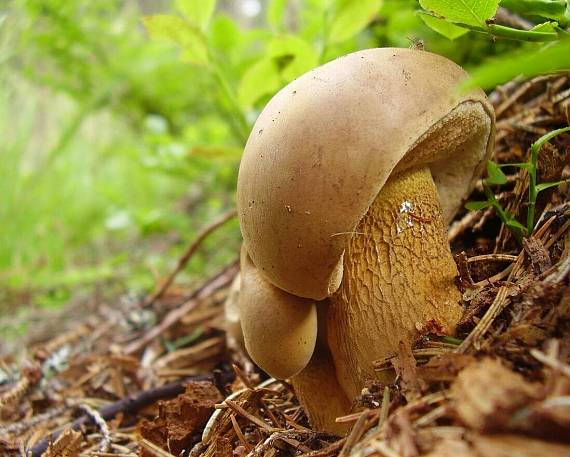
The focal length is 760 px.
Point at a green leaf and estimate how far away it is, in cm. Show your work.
Pixel: (179, 36)
Edges: (147, 16), (207, 56)
Size in the image = sqrt((207 - 147)**2 + (56 - 16)**2) = 72 px
True size ~ 2.4 cm
Distance from the camera = focal length * true size / size in the image = 760 * 2.4 / 72 = 25.3 cm
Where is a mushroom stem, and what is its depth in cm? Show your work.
Pixel: (393, 280)
Edges: (351, 396), (429, 170)
Size in the image = sqrt((429 - 351)**2 + (396 - 170)**2) = 239 px
True size ~ 6.1 cm
Distance from the camera = focal length * true size / size in the image = 760 * 6.1 / 239 = 19.4 cm
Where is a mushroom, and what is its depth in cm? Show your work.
Pixel: (357, 207)
Edges: (309, 414), (405, 51)
Size in the image = sqrt((405 - 309)**2 + (414 - 51)**2) = 375 px
True size ~ 9.0 cm
Distance from the camera = focal length * true size / size in the image = 760 * 9.0 / 375 = 18.2 cm
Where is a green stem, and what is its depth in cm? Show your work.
Pixel: (233, 105)
Edges: (214, 62), (246, 141)
Size in the image = sqrt((246 - 214)**2 + (141 - 62)**2) = 85 px
True size ~ 3.2 cm
Distance from the camera = focal length * true size / size in the image = 760 * 3.2 / 85 = 28.6 cm
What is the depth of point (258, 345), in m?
0.190
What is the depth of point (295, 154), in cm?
17.5
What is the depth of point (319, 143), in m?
0.174
